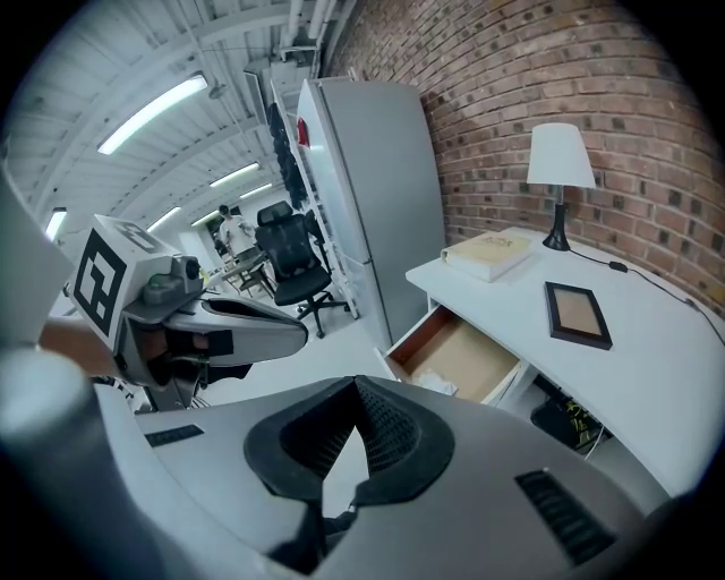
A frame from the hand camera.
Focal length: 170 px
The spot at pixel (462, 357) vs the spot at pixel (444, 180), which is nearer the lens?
The spot at pixel (462, 357).

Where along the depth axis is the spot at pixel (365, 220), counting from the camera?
732 mm.

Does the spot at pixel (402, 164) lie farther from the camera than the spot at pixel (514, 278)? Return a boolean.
True

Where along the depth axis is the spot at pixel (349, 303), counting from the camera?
1497 mm.

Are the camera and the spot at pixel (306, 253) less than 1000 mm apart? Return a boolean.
False

